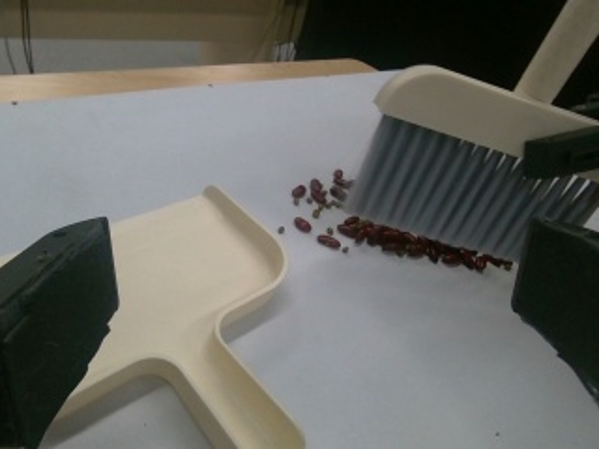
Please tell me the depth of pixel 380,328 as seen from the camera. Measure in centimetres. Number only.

24.7

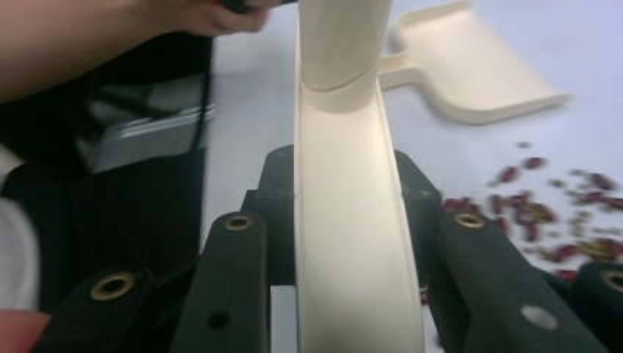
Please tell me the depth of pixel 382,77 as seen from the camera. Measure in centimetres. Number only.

29.9

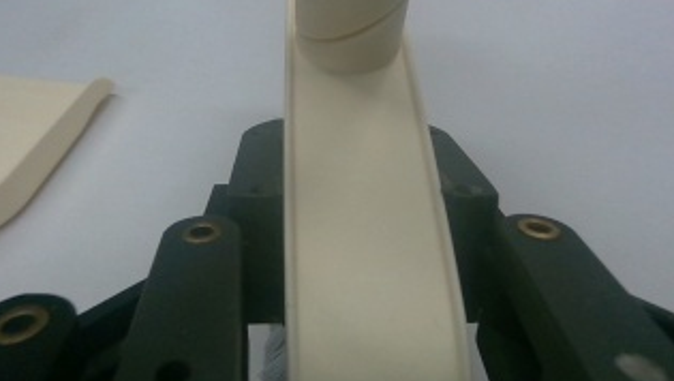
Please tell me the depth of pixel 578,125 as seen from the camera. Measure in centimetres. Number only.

18.7

